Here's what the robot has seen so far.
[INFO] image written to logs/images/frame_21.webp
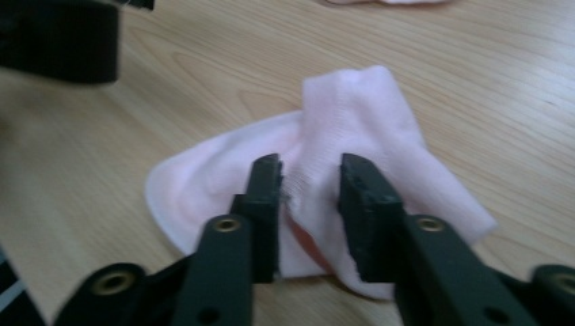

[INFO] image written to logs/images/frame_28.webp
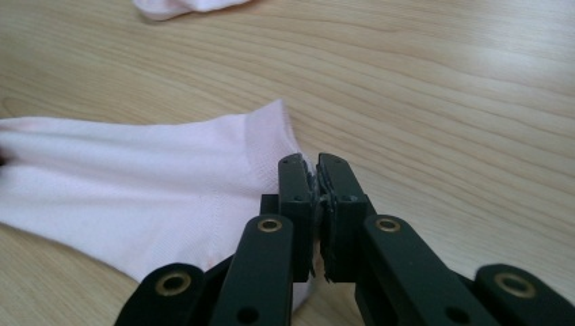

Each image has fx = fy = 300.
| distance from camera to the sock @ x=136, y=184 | 12.9 centimeters |
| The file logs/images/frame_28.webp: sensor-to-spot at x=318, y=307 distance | 9.8 centimeters |
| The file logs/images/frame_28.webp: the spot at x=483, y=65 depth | 13.5 centimeters |
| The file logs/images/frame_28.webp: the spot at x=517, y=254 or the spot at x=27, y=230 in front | The spot at x=517, y=254 |
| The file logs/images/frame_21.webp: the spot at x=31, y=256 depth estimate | 12.4 centimeters |
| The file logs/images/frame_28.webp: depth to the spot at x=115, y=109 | 16.4 centimeters |
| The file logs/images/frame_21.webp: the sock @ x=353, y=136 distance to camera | 9.8 centimeters |
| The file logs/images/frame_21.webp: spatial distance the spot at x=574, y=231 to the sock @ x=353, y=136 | 9.1 centimeters |
